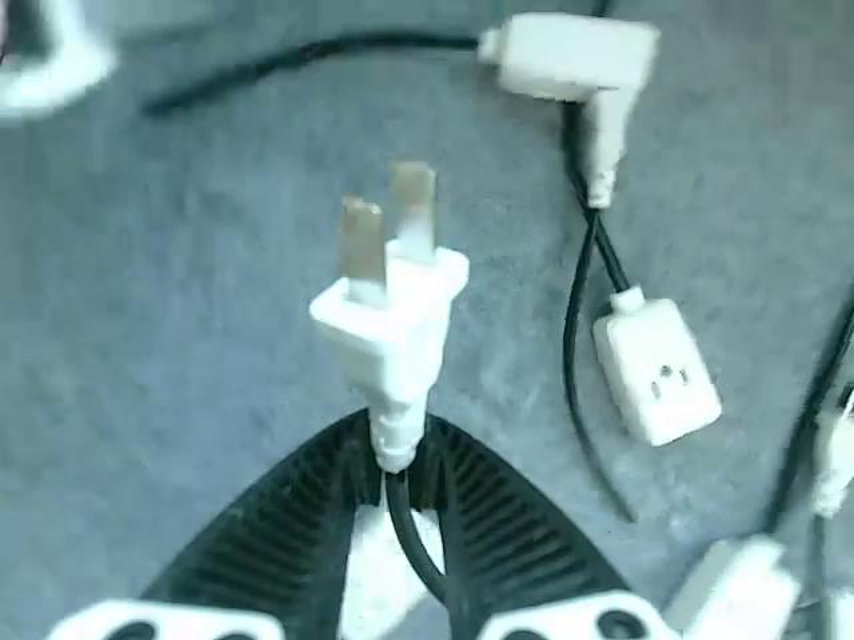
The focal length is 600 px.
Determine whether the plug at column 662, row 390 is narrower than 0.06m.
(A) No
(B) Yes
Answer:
B
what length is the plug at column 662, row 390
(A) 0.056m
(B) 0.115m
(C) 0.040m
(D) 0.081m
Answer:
A
